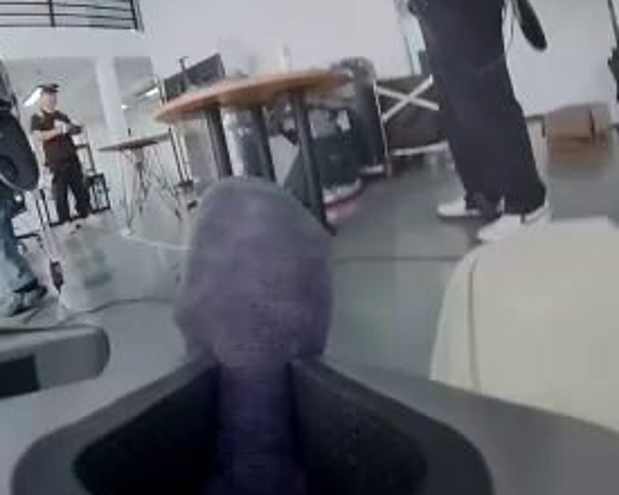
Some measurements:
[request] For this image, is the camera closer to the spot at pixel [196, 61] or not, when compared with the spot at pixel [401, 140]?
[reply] no
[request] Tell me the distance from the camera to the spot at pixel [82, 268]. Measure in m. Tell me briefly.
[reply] About 1.79 metres from the camera.
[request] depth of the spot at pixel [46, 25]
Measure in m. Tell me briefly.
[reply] Close to 3.29 metres.
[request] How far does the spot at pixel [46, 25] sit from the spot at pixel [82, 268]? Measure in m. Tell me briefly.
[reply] About 4.32 metres apart.
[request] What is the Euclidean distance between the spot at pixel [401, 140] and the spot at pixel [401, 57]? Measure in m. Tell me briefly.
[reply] Somewhere around 1.09 metres.
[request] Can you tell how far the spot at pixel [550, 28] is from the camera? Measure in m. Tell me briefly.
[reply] Around 3.87 metres.
